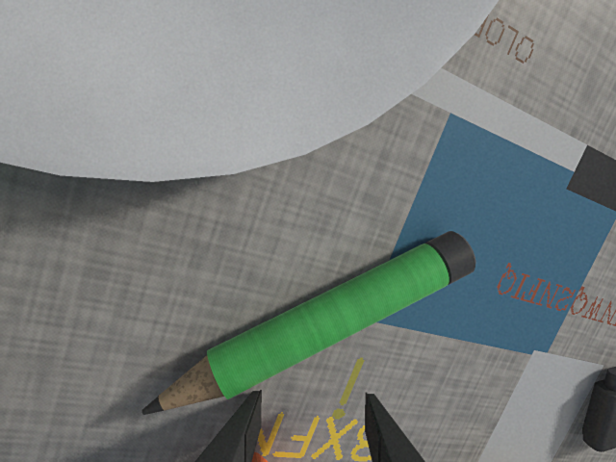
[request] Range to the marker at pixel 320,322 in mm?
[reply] 126 mm.
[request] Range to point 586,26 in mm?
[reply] 141 mm.
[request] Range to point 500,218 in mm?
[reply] 154 mm.
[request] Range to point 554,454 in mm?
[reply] 209 mm.
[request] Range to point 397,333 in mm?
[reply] 155 mm.
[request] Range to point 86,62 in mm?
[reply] 91 mm.
